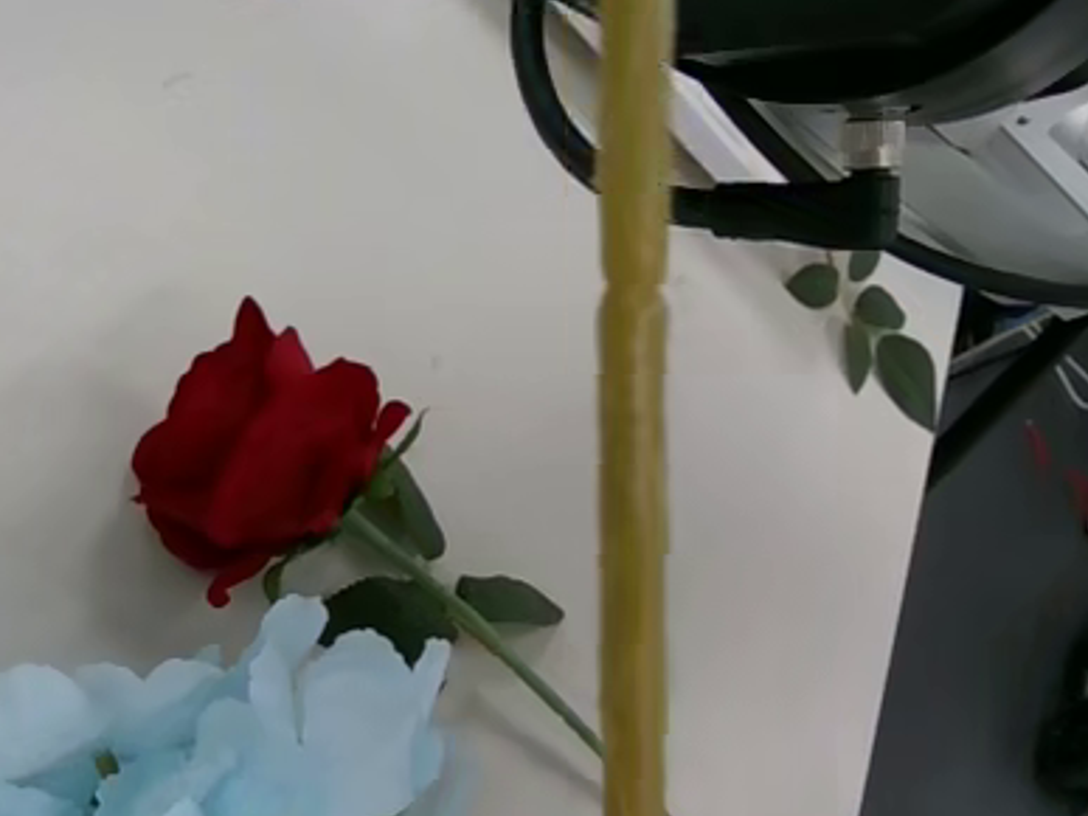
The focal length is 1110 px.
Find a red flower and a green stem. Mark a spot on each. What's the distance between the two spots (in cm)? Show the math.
Red flower: pixel (254, 451), depth ~ 31.6 cm
Green stem: pixel (358, 519), depth ~ 37.6 cm
Gap across the image ~ 2.4 cm
Depth gap = 37.6 - 31.6 = 6.0 cm
Straight-line distance = sqrt(gap across the image**2 + depth gap**2) = sqrt(2.4**2 + 6.0**2) = 6.5 cm
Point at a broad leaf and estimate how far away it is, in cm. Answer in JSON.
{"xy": [501, 600], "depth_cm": 43.2}
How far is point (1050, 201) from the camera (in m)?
0.254
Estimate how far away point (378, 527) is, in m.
0.394
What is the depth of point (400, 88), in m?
0.514
